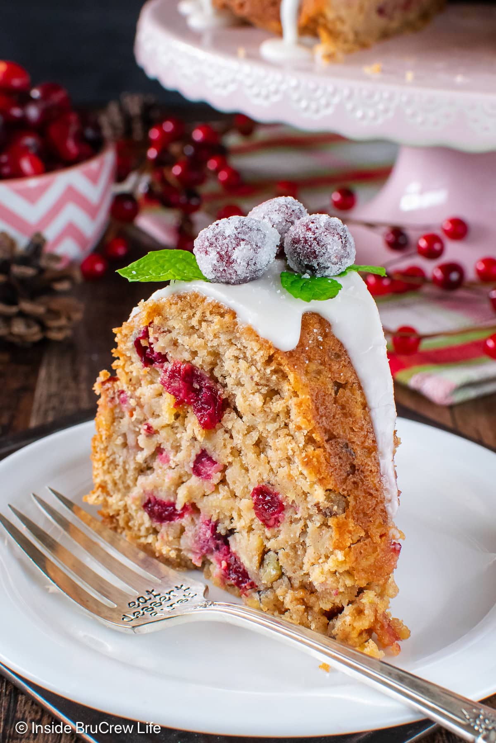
Based on this photo, what's the distance between the sugared cranberry located at (236, 249) and the slice of bundt cake located at (258, 425)? Tell me briefly.
Roughly 38 millimeters in a straight line.

Find out if the slice of bundt cake is farther than 100 millimeters from the camera
Write 1 for yes and 0 for no.
1

Checking: how far is the green mint leaf located at (163, 267) from my camera right now? Tell me briefly.
278 millimeters from the camera.

Camera distance of the sugared cranberry located at (236, 249)? Tell me briefly.
Somewhere near 267 millimeters.

i need the depth for the fresh red cranberry located at (194, 392)
Tell me briefly.
Maybe 283 millimeters.

How far off is the green mint leaf located at (163, 267) from the fresh red cranberry located at (194, 392)? Tell me briefly.
Around 28 millimeters.

What's the distance to the spot at (308, 581) from the camera position? Answer in a sentence.
The camera is 278 millimeters from the spot at (308, 581).

